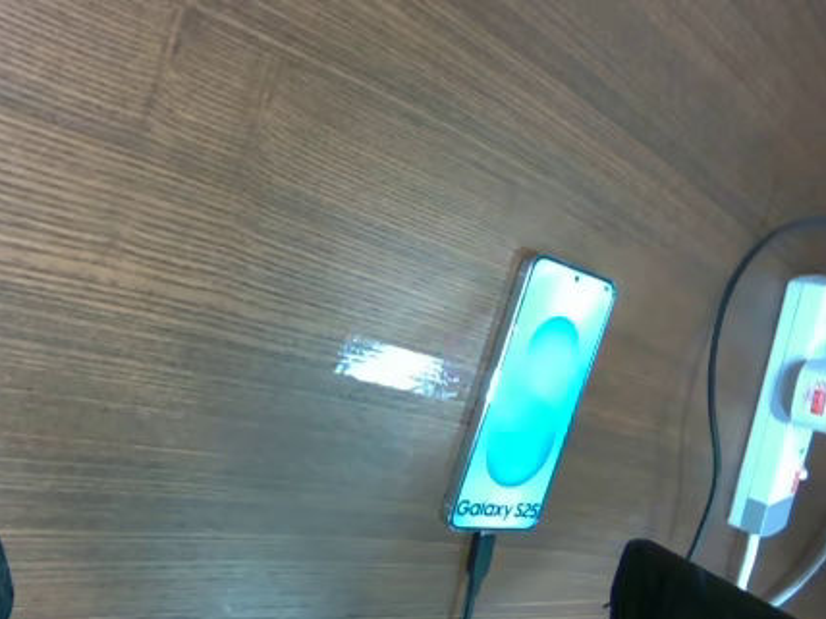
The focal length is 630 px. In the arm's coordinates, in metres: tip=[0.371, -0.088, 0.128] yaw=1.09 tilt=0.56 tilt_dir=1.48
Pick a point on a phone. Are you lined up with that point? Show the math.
Phone: at (562, 297)
Where the gripper would land: (108, 354)
Gap right in the image: about 0.220 m
Gap up in the image: about 0.003 m
Image right, in the arm's axes = (cos(yaw), sin(yaw)) = (cos(1.09), sin(1.09)) = (0.462, 0.887)
Image up, in the arm's axes = (-sin(yaw), cos(yaw)) = (-0.887, 0.462)
Move = gap right * image right + gap up * image up = 0.220 * (0.462, 0.887) + 0.003 * (-0.887, 0.462) = (0.099, 0.197) m
Target = tip + move = (0.371, -0.088) + (0.099, 0.197) = (0.470, 0.109) m
Distance to move = sqrt(0.099^2 + 0.197^2) = 0.220 m
Lined up (within 0.02 m)? 0.220 >= 0.02, so no
